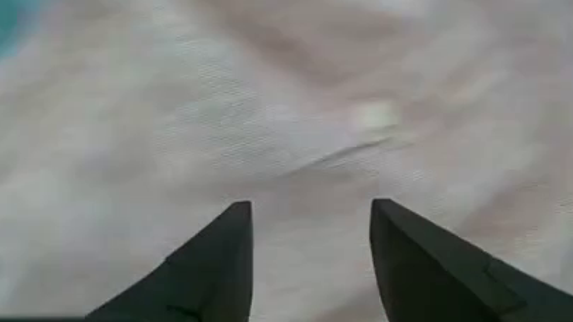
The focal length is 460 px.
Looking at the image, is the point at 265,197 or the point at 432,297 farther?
the point at 265,197

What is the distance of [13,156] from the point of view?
25.0cm

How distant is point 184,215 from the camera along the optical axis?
0.26 meters

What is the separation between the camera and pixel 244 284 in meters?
0.10

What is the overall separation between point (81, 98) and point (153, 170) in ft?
0.18

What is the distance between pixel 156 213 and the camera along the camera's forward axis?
257 millimetres

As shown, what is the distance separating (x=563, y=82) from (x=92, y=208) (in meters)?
0.28

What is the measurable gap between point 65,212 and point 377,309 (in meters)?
0.18

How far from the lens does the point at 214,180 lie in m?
0.25

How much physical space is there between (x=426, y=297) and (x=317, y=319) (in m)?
0.19

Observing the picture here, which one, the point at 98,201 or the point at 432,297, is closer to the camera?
the point at 432,297

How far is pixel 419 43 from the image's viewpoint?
25.1cm

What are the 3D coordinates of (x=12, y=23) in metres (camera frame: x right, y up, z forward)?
(-0.158, 0.079, 0.254)

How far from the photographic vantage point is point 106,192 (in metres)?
0.25

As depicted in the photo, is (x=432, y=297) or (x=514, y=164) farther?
(x=514, y=164)

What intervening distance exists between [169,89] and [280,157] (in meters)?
0.07

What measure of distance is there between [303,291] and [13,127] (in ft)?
0.60

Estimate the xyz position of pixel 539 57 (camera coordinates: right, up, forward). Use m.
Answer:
(0.144, 0.059, 0.267)

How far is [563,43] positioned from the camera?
0.27 meters

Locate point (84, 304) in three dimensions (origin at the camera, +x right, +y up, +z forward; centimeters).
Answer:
(-11.7, -8.3, 26.0)

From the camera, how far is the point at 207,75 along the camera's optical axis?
0.25 metres
